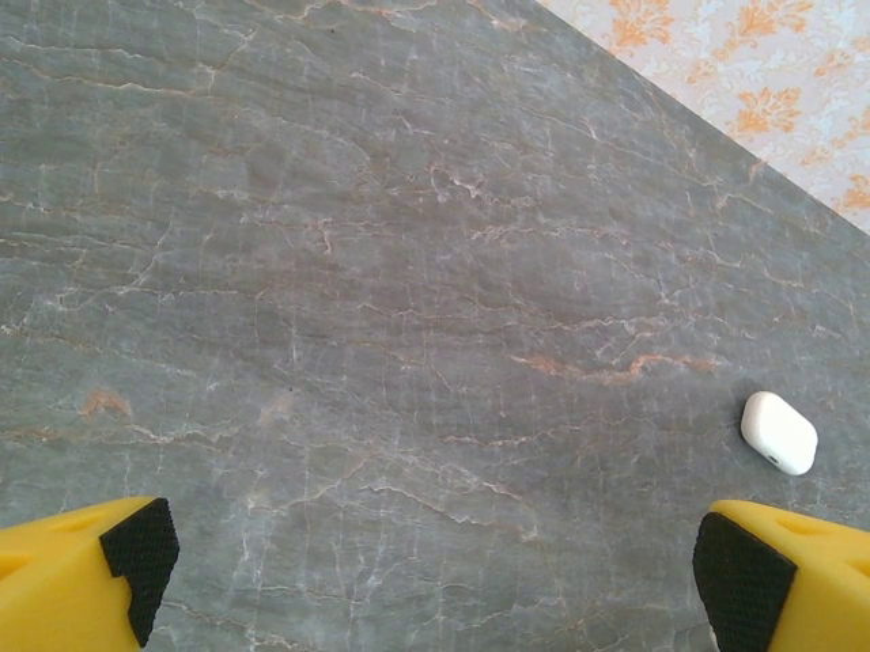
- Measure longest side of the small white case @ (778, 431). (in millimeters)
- 60 mm
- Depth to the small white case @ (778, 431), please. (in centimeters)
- 37.2 cm
